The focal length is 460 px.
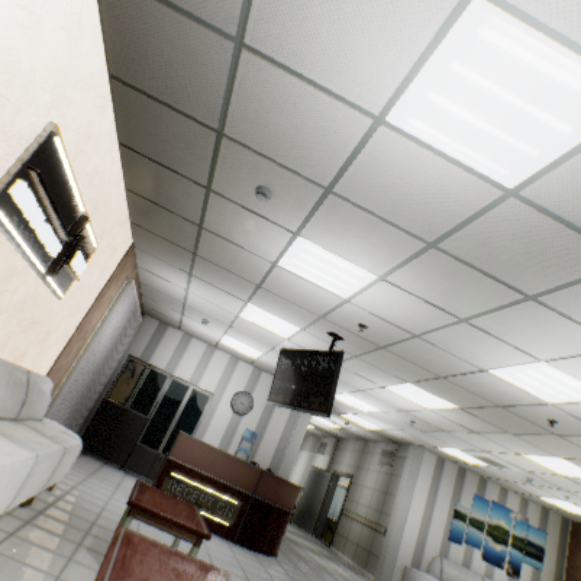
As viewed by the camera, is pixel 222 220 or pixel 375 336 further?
pixel 375 336

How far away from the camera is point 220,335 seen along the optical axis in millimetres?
10554

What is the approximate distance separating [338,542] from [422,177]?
14.2 metres

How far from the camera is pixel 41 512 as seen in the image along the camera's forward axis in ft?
16.2

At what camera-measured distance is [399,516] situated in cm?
1232

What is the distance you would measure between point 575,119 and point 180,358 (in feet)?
35.5

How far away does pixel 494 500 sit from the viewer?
43.0 ft

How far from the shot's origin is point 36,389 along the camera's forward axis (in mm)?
5480

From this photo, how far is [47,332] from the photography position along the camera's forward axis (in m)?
5.53

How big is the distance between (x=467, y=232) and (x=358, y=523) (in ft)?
41.6

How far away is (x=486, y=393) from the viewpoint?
22.3ft

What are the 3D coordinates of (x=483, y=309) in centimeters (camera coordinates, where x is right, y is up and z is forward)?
(189, -16, 457)

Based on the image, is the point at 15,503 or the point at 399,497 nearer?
the point at 15,503

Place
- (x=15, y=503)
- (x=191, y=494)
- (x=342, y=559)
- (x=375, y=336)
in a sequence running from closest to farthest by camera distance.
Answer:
(x=15, y=503)
(x=375, y=336)
(x=191, y=494)
(x=342, y=559)

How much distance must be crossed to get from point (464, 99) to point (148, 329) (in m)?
10.7

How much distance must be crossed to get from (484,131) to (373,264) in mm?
2163

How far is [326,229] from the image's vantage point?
439cm

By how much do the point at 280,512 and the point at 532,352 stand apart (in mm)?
5584

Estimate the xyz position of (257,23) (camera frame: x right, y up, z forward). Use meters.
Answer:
(-0.19, 1.56, 2.55)

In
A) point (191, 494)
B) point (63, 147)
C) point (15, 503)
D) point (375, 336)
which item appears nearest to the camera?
point (63, 147)

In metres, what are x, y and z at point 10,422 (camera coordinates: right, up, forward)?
(-2.72, -1.25, 4.73)

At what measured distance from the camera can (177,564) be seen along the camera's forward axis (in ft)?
9.57

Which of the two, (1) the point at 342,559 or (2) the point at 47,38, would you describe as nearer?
(2) the point at 47,38
